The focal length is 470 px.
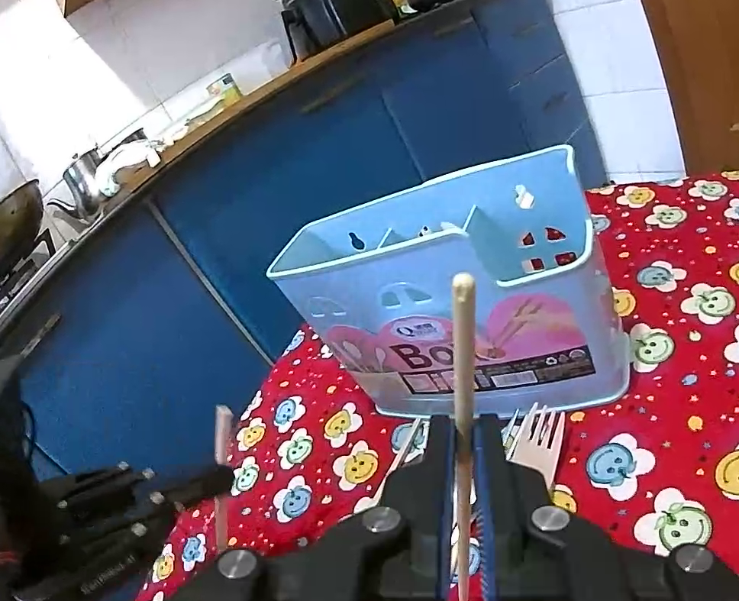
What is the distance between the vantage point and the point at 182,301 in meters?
0.692

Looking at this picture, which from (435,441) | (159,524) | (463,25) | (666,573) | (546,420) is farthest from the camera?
(463,25)

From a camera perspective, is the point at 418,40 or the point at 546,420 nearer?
the point at 546,420

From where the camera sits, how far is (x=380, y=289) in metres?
0.250

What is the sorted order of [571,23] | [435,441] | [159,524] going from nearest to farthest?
1. [435,441]
2. [159,524]
3. [571,23]

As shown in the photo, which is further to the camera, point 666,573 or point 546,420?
point 546,420

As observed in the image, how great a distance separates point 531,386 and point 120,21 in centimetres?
129.5

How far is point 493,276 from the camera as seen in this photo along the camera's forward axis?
0.222 metres

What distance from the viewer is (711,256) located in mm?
286

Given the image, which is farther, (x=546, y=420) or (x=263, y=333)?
(x=263, y=333)

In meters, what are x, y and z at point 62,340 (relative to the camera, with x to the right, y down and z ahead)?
(-0.455, 0.053, 0.578)

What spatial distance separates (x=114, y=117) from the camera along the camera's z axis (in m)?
0.997

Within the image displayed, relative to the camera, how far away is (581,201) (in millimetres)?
224

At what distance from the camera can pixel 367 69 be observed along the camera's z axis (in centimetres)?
83.2

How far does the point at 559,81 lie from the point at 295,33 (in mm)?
791

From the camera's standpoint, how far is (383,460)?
1.051ft

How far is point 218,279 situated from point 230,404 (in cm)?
20.7

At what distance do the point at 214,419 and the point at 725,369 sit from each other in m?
0.722

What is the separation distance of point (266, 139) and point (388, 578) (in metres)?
0.760

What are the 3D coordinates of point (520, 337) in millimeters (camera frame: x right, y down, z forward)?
(80, 20, 241)

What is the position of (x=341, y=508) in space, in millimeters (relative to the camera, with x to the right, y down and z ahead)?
(-24, 144, 305)

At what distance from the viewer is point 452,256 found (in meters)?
0.219

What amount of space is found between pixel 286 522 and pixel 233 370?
465mm
